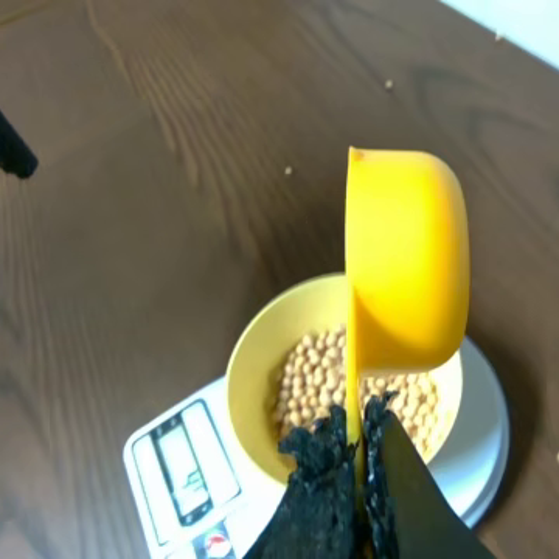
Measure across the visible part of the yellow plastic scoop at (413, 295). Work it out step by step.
Real size ≈ 2.6 cm
Opposite edges: (350, 295), (468, 295)
Apparent size = 468 − 350 = 118 px
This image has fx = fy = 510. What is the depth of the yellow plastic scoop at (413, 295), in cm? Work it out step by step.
Distance from the camera = focal length × real size / apparent size = 510 × 2.6 / 118 = 11.2 cm
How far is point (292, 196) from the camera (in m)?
0.441
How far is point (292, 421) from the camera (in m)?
0.274
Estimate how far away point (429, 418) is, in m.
0.267
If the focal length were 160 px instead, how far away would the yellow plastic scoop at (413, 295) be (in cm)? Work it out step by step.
Distance from the camera = focal length × real size / apparent size = 160 × 2.6 / 118 = 3.5 cm
